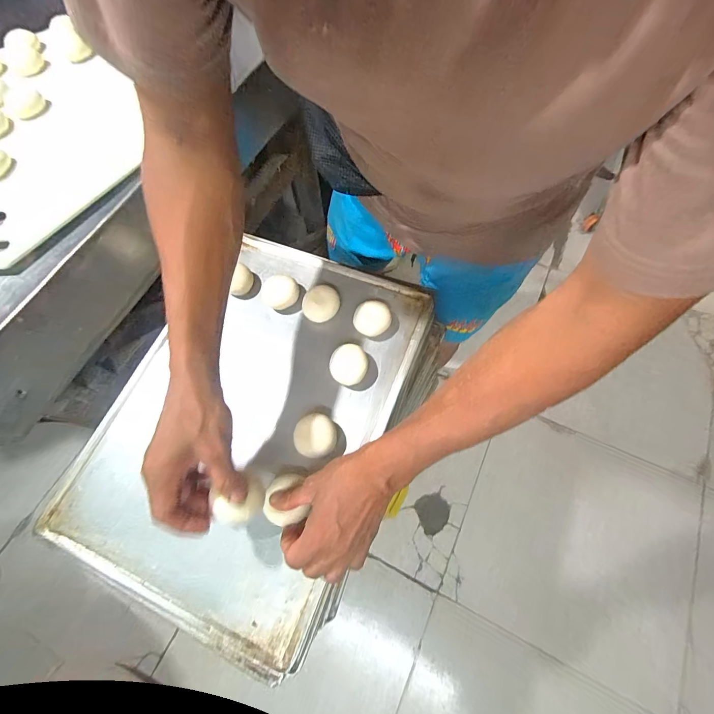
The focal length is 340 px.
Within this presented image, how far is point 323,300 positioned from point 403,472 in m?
0.248

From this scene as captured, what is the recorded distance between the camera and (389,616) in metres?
0.889

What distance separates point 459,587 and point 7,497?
1338 mm

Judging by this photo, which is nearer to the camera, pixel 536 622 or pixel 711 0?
pixel 711 0

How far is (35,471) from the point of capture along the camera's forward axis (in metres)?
1.054

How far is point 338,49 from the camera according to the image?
0.213 metres

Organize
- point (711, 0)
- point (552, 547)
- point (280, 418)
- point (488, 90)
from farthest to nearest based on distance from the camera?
point (552, 547) → point (280, 418) → point (488, 90) → point (711, 0)

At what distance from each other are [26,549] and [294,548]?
44.86 inches

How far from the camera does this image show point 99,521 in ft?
1.289

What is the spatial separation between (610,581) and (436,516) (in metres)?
0.474

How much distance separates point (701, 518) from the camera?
94.2cm

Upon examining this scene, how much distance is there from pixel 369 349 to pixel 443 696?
0.922m

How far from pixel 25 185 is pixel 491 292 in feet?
2.170

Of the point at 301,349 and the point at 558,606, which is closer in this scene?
the point at 301,349

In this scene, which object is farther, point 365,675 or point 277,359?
point 365,675

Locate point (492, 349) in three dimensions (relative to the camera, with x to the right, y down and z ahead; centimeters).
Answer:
(11.5, -0.7, 28.9)

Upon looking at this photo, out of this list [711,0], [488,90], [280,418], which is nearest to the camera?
[711,0]

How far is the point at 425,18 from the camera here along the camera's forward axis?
0.177 meters

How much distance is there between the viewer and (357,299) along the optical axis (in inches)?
18.89

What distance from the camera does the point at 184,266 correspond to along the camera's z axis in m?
0.300

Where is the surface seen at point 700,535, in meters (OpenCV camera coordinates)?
(0.929, 0.483, 0.924)

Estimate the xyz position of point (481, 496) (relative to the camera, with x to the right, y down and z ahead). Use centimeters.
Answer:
(36.8, 41.0, 100.7)

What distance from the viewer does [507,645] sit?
0.870 metres
